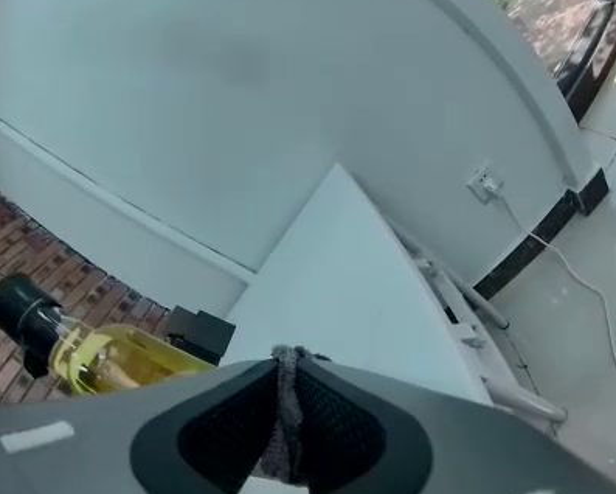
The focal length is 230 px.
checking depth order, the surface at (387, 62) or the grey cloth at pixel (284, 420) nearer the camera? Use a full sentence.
Comparing how far the surface at (387, 62) and the grey cloth at pixel (284, 420) are from the camera, the nearer is the grey cloth at pixel (284, 420).
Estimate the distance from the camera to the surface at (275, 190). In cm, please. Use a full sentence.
From the lens, the surface at (275, 190) is about 57.4 centimeters away.
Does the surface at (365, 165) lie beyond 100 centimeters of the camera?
no
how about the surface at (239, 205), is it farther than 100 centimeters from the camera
no
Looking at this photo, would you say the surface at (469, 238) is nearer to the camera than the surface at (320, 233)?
no
